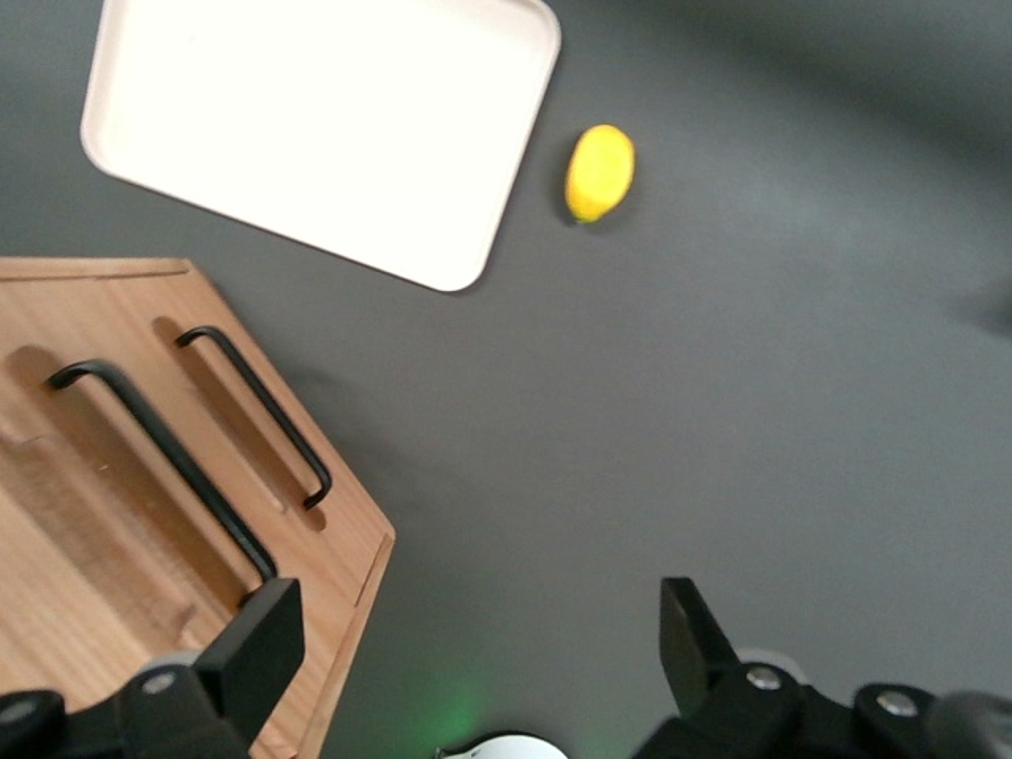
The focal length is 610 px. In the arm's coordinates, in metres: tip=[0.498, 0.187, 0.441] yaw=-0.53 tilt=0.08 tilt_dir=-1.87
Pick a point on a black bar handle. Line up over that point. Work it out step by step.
Black bar handle: at (206, 331)
Where the gripper would land: (497, 340)
Error right in the picture ≈ -0.222 m
Error up in the picture ≈ 0.031 m
Picture right, in the arm's axes = (cos(yaw), sin(yaw)) = (cos(-0.53), sin(-0.53)) = (0.863, -0.506)
Picture up, in the arm's axes = (-sin(yaw), cos(yaw)) = (0.506, 0.863)
Move = error right × picture right + error up × picture up = -0.222 × (0.863, -0.506) + 0.031 × (0.506, 0.863) = (-0.176, 0.139) m
New position = tip + move = (0.498, 0.187) + (-0.176, 0.139) = (0.322, 0.326) m
Distance to move = √((-0.176)² + 0.139²) = 0.224 m
Lined up already (within 0.02 m)? 0.224 ≥ 0.02, so no
